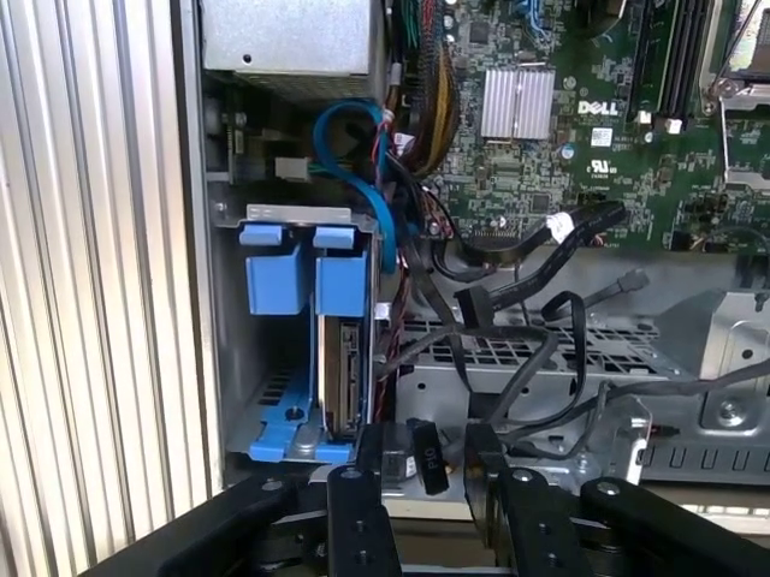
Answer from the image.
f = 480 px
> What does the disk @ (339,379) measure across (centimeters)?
about 1.6 cm
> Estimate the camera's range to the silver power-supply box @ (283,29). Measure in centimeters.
about 17.2 cm
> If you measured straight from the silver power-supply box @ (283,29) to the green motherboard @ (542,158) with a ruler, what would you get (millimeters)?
about 203 mm
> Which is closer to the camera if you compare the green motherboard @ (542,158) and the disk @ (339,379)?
the disk
